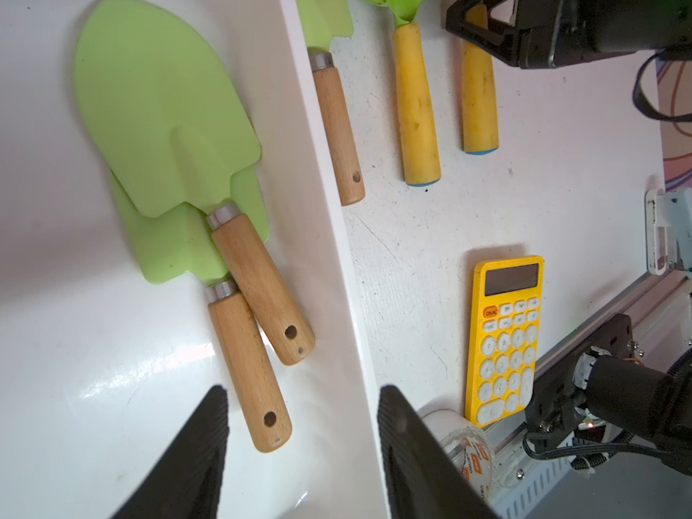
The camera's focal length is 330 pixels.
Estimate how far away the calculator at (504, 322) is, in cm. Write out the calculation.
Actual span ≈ 13.3 cm
Opposite edges: (498, 419), (509, 259)
Span in the image = √((509 − 498)² + (419 − 259)²) = 160 px
Depth = focal length × actual span / span in the image = 330 × 13.3 / 160 = 27.4 cm
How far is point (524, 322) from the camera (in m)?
0.292
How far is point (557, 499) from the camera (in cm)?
34.6
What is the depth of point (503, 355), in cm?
28.1
